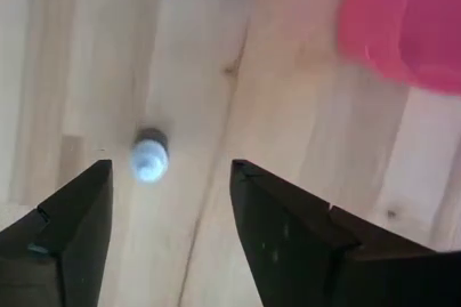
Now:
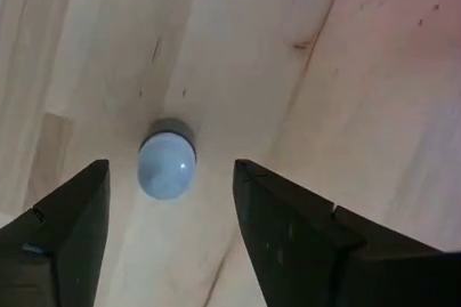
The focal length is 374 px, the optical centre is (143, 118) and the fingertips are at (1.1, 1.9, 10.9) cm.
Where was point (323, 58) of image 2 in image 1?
[244, 78]
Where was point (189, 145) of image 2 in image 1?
[163, 146]
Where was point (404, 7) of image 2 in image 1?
[290, 38]
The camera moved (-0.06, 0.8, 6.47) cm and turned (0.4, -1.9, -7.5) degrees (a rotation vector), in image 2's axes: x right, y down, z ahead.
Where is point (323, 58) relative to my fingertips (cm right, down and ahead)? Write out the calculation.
Same point in image 1: (244, 78)
Lens distortion: small
Without the rotation = (244, 78) rotated by (-0.4, 1.9, 7.5) degrees = (262, 95)
Shift in x = 262 − 323 = -61 px
Pixels from centre = 262 − 143 = 119 px
Depth = (focal length × move right − pixels from centre × move ahead) ÷ shift = (374 × (-0.06) − 119 × 6.47) ÷ (-61) = (-22.44 − 769.93) ÷ (-61) = -792.37 ÷ (-61) = 13.0 cm
Right of the camera = (x − centre x) × depth ÷ focal length = (323 − 143) × 13.0 ÷ 374 = 6.3 cm
Down from the camera = (y − centre y) × depth ÷ focal length = (58 − 118) × 13.0 ÷ 374 = -2.1 cm
Offset = (right, down, depth) − fingertips = (6.3, -2.1, 13.0) − (1.1, 1.9, 10.9) = (5.2, -4.0, 2.1) cm
Between the fingers? no
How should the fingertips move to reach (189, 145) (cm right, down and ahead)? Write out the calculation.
Same point in image 1: (163, 146)
Lens distortion: small
Without the rotation = (163, 146) rotated by (-0.4, 1.9, 7.5) degrees = (171, 152)
Shift in x = 171 − 189 = -18 px
Pixels from centre = 171 − 143 = 28 px
Depth = (focal length × move right − pixels from centre × move ahead) ÷ shift = (374 × (-0.06) − 28 × 6.47) ÷ (-18) = (-22.44 − 181.16) ÷ (-18) = -203.6 ÷ (-18) = 11.3 cm
Right of the camera = (x − centre x) × depth ÷ focal length = (189 − 143) × 11.3 ÷ 374 = 1.4 cm
Down from the camera = (y − centre y) × depth ÷ focal length = (145 − 118) × 11.3 ÷ 374 = 0.8 cm
Offset = (right, down, depth) − fingertips = (1.4, 0.8, 11.3) − (1.1, 1.9, 10.9) = (0.3, -1.1, 0.4) cm
Between the fingers? maybe
